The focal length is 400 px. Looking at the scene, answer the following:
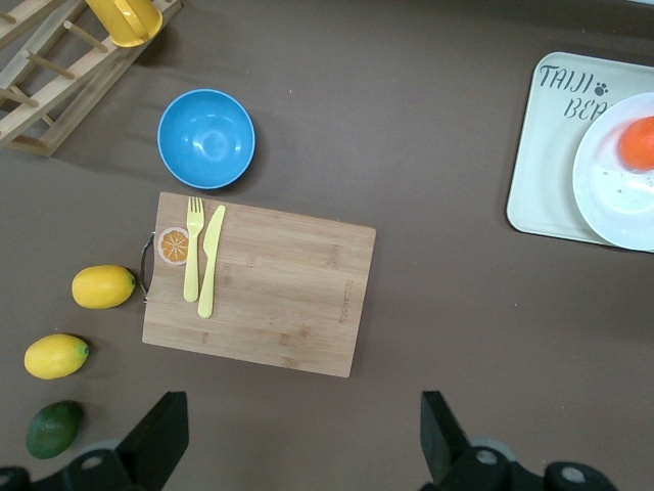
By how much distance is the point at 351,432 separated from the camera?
2.102 ft

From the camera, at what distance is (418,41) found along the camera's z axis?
585 millimetres

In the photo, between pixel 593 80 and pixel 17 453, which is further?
pixel 17 453

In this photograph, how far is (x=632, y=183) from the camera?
1.962 ft

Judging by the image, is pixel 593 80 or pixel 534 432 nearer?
pixel 593 80

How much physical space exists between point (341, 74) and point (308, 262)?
11.26 inches

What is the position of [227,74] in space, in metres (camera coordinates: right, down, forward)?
(-0.154, -0.262, 0.589)

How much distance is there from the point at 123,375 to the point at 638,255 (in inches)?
32.93

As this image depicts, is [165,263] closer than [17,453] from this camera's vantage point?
Yes

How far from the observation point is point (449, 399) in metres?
0.634

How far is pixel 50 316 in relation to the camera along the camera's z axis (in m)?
0.624

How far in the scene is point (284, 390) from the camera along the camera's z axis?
634mm

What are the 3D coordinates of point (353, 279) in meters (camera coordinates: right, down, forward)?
(0.035, 0.046, 0.606)

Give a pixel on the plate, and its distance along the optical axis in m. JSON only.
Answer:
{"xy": [614, 194], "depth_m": 0.600}

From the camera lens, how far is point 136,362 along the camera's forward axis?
630mm

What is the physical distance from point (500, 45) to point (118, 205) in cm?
62.7

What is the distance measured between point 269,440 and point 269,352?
15.2 centimetres

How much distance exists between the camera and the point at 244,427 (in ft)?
2.100
